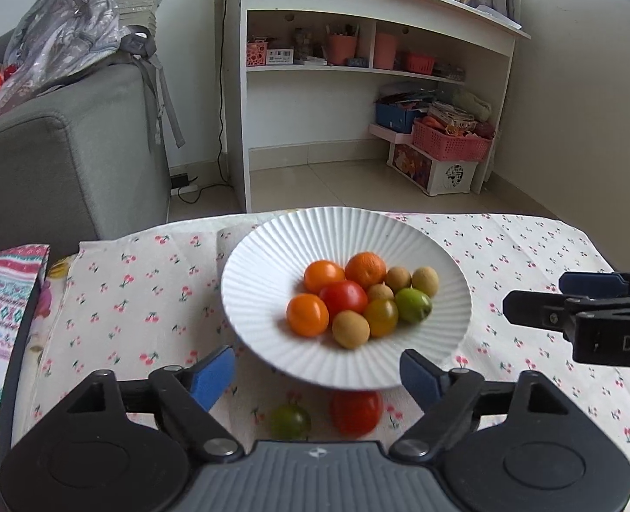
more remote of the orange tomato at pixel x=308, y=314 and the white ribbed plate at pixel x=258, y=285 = the white ribbed plate
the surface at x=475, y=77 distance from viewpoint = 106.5cm
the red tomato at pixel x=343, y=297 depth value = 25.1cm
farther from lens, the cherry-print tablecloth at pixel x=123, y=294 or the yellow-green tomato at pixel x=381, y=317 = the cherry-print tablecloth
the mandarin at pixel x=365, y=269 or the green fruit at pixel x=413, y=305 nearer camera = the green fruit
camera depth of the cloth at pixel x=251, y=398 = 21.8cm
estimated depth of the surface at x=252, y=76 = 105.4cm
